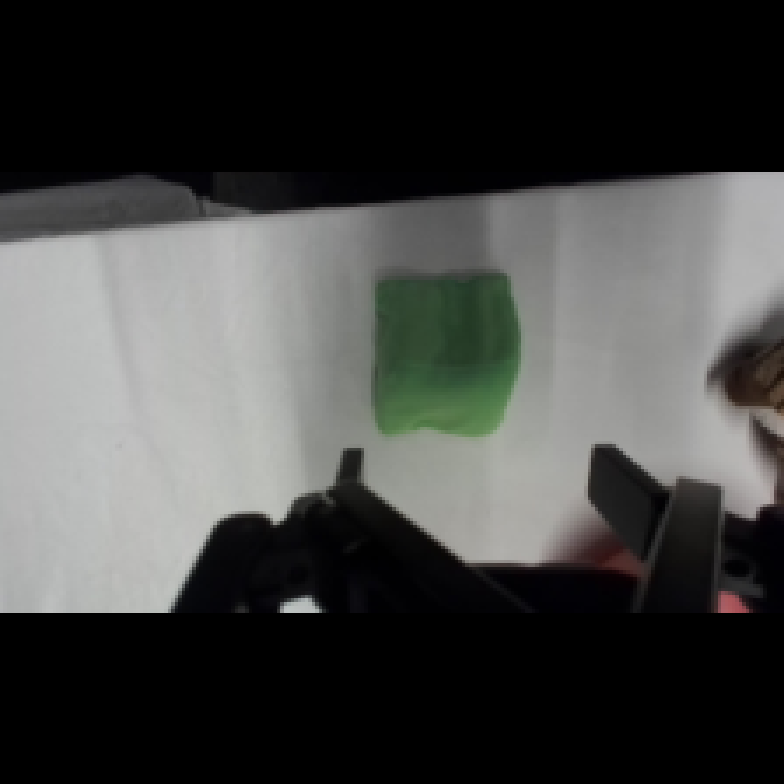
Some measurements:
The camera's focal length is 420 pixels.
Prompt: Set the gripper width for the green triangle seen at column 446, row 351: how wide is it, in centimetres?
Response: approx. 7.7 cm

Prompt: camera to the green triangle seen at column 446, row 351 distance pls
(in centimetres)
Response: approx. 22.6 cm

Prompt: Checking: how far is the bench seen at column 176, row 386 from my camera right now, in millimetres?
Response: approx. 272 mm

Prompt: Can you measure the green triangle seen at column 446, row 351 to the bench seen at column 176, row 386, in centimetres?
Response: approx. 17.4 cm

